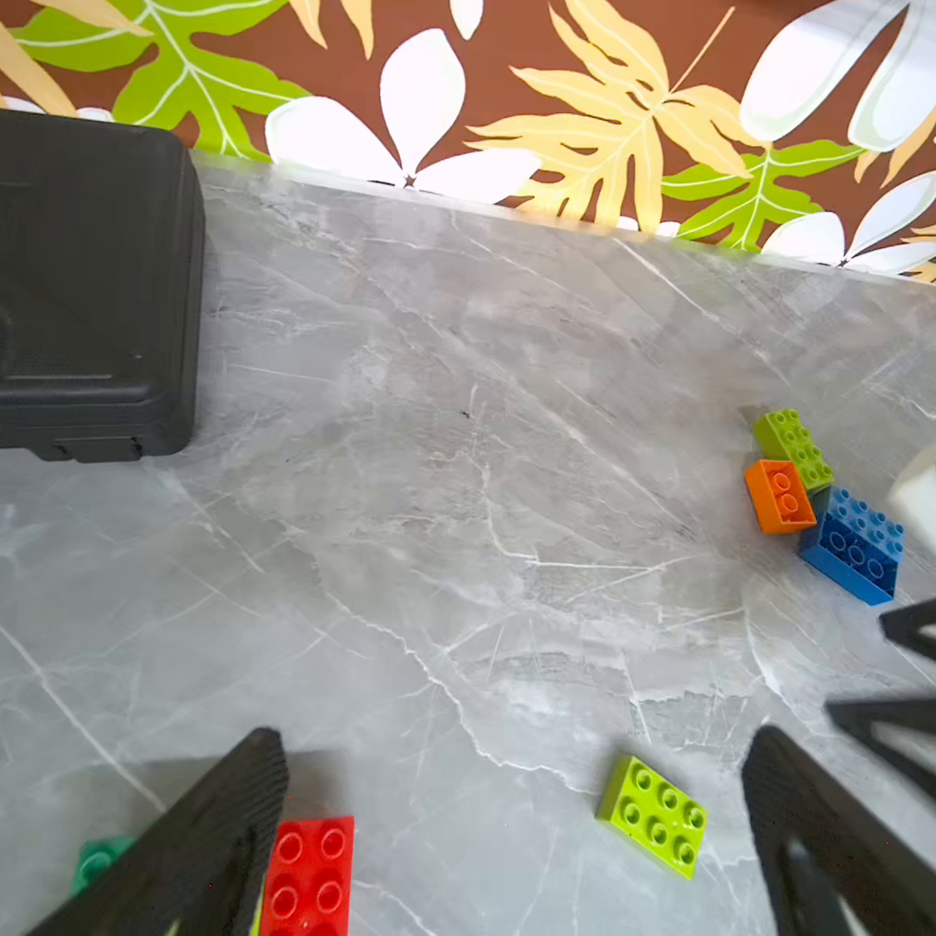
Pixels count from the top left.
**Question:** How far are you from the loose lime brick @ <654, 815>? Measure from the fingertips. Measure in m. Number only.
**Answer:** 0.219

